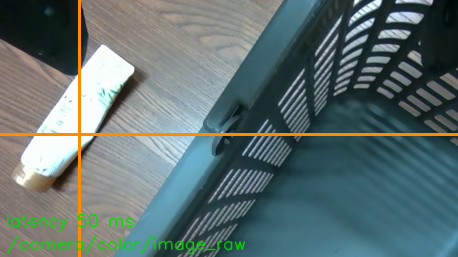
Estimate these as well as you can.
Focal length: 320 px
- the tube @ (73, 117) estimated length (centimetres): 22.4
